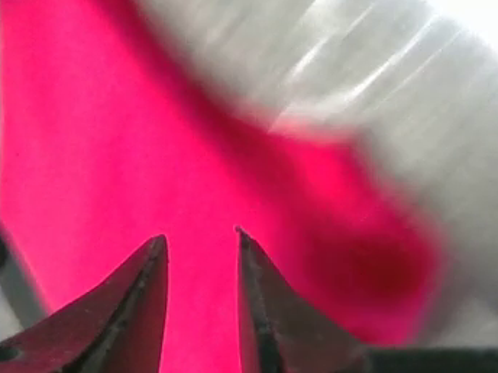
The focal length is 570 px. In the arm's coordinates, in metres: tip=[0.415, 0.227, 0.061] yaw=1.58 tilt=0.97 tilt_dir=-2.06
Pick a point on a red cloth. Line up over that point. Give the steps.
Red cloth: at (120, 153)
Spot straight below the gripper: (300, 207)
Offset right in the picture ≈ -0.103 m
Offset up in the picture ≈ -0.018 m (measured in the arm's xy plane; from this camera angle, the point appears above the landing spot)
Picture right, in the arm's axes = (cos(yaw), sin(yaw)) = (cos(1.58), sin(1.58)) = (-0.009, 1.000)
Picture up, in the arm's axes = (-sin(yaw), cos(yaw)) = (-1.000, -0.009)
Move = offset right × picture right + offset up × picture up = -0.103 × (-0.009, 1.000) + (-0.018) × (-1.000, -0.009) = (0.019, -0.103) m
Target = tip + move = (0.415, 0.227) + (0.019, -0.103) = (0.434, 0.124) m
Length of the move = √(0.019² + (-0.103)²) = 0.105 m
Lined up already (within 0.02 m)? 0.105 ≥ 0.02, so no
